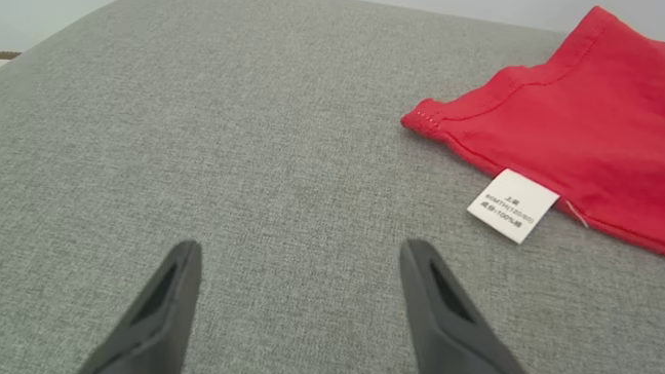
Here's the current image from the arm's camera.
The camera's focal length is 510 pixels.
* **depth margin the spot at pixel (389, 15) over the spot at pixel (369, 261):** 21 cm
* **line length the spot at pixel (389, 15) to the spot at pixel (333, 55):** 10 cm
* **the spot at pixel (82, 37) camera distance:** 35 cm
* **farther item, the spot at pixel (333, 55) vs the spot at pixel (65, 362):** the spot at pixel (333, 55)
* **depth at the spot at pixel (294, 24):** 37 cm
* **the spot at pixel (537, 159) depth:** 24 cm
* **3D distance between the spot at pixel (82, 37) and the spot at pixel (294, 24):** 15 cm
